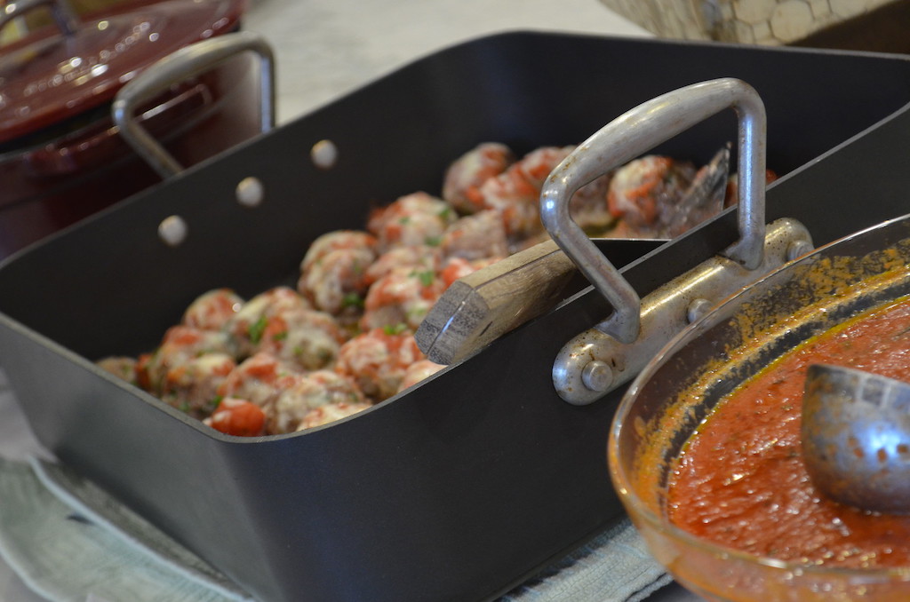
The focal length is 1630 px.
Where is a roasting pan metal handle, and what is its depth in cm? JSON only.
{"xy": [685, 291], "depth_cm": 61.8}
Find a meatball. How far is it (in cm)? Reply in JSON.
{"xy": [310, 400], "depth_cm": 71.9}
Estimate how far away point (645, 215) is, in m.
0.818
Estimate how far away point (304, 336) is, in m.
0.814
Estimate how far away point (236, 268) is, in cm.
92.1
